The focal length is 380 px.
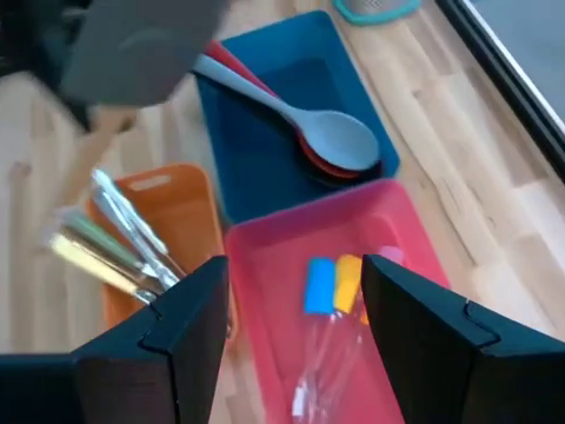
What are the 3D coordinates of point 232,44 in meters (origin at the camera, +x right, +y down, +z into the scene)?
(-0.066, -0.219, 0.494)

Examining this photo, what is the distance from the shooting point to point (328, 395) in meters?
0.376

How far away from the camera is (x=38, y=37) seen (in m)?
0.210

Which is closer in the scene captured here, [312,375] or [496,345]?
[496,345]

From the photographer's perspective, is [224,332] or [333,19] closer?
[224,332]

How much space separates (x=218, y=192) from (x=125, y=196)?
0.111m

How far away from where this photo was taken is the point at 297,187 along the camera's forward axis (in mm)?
468

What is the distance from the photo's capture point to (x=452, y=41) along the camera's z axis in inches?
20.65

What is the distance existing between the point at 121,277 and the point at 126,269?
11mm

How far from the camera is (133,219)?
1.315ft

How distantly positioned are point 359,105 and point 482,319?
42.3 centimetres

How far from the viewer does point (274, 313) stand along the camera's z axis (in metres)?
0.413

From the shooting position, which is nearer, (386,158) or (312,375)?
(312,375)

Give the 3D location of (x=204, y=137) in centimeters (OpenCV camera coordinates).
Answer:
(-10.7, -10.2, 51.6)

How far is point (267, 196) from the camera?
18.49 inches

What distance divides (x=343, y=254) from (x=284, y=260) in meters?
0.066

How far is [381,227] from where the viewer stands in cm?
43.4
